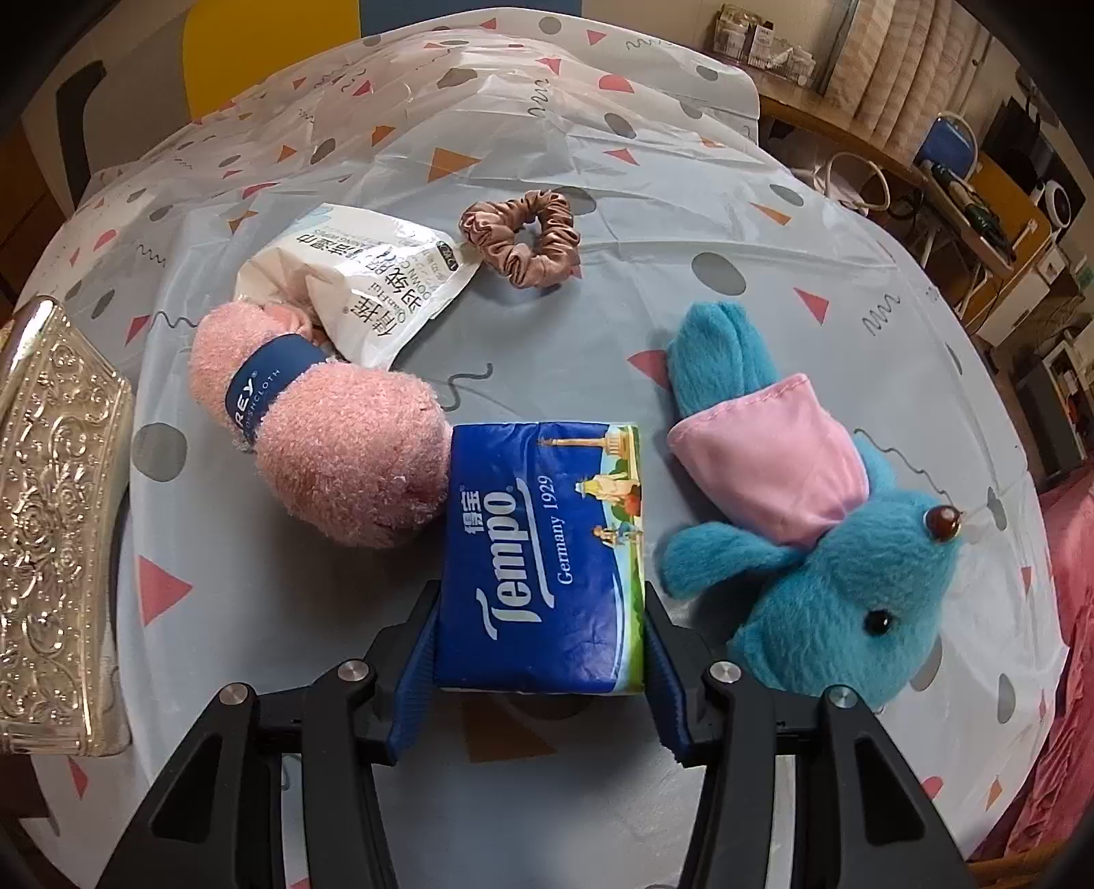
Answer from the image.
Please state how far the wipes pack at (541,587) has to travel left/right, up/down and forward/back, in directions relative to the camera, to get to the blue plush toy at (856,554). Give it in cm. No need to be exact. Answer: 7 cm to the right / 1 cm up / 2 cm back
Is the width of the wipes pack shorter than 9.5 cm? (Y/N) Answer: Y
